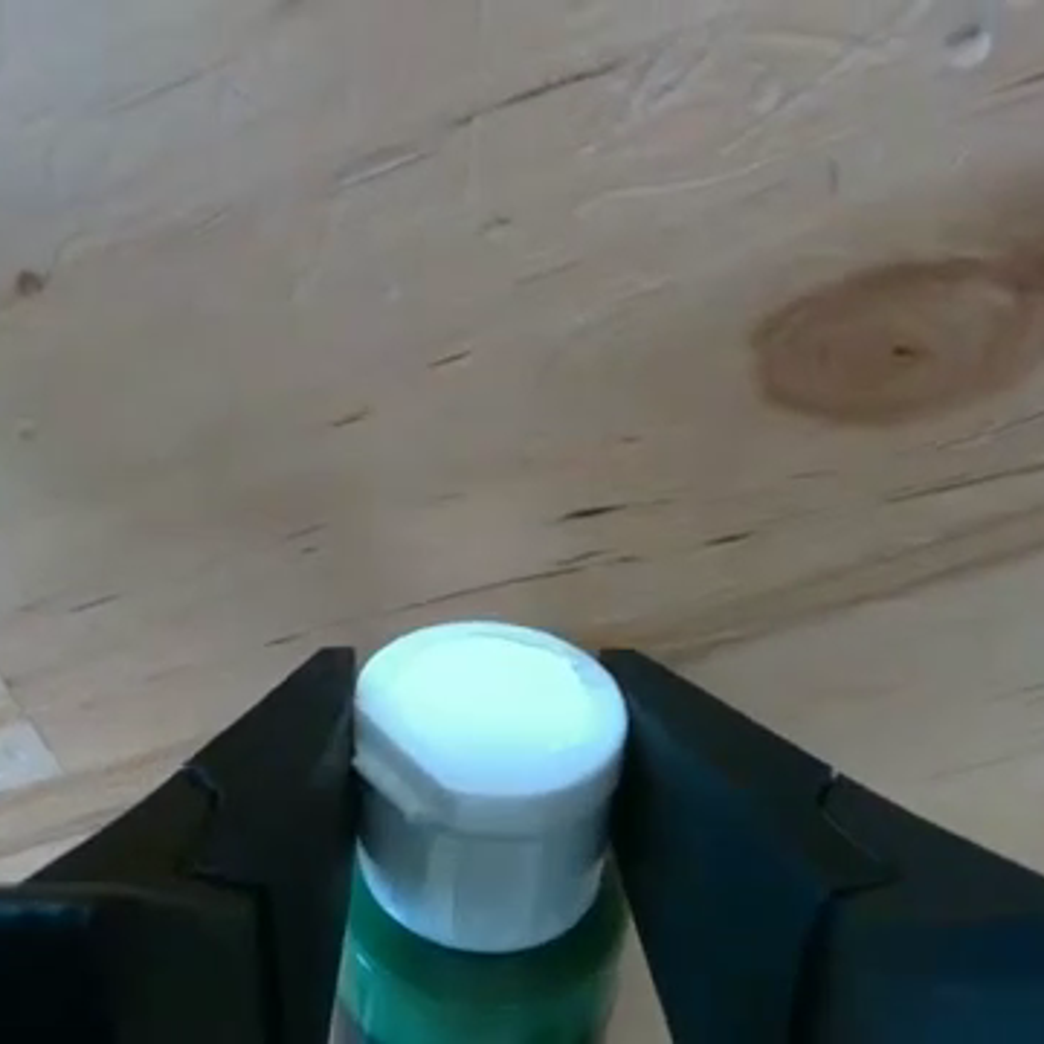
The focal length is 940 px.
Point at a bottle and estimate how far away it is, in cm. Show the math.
Location: (485, 903)
Edge pixels: (362, 829), (605, 843)
Span in the image = √((605 − 362)² + (843 − 829)²) = 243 px
Physical span ≈ 2.3 cm
Depth = focal length × physical span / span in the image = 940 × 2.3 / 243 = 8.9 cm
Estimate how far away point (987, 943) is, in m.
0.043
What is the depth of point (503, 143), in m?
0.085
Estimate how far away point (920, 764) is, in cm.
12.1
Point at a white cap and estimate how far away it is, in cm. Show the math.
Location: (485, 700)
Edge pixels: (490, 624), (490, 949)
Span in the image = 949 − 624 = 325 px
Physical span ≈ 3.1 cm
Depth = focal length × physical span / span in the image = 940 × 3.1 / 325 = 9.0 cm
